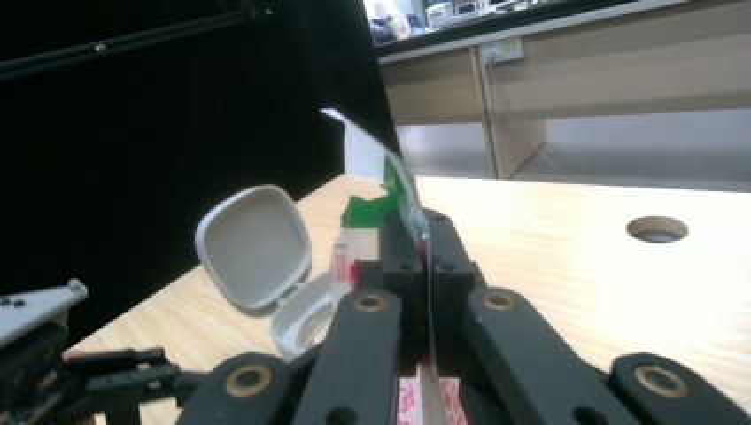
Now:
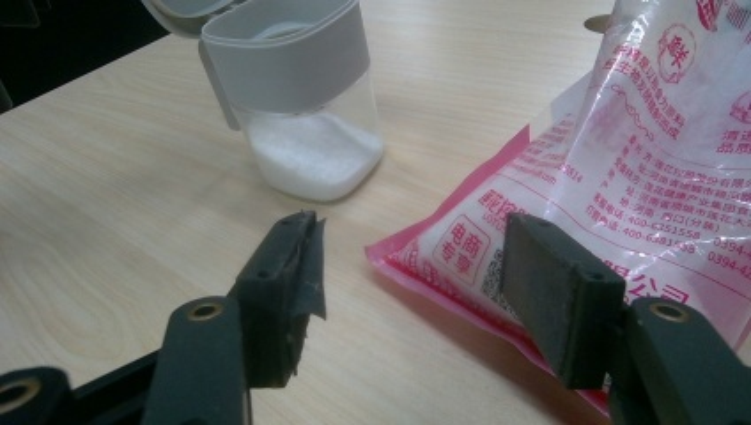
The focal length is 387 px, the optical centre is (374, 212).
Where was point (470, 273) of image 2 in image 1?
out of view
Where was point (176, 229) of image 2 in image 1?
out of view
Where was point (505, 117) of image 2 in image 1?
hidden
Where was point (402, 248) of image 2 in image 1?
out of view
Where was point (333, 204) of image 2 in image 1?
out of view
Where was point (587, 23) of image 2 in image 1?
[626, 226]
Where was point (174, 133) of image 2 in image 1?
[251, 346]
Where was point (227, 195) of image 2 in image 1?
out of view
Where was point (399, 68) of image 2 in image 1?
hidden
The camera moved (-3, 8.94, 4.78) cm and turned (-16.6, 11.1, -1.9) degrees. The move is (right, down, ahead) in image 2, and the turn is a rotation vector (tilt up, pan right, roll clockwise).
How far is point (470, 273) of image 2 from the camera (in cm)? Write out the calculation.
Match in image 1: out of view, so can't triangulate
Depth by eye: about 15.6 cm
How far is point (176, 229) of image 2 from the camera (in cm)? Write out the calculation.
Match in image 1: out of view, so can't triangulate
Depth by eye: about 25.4 cm
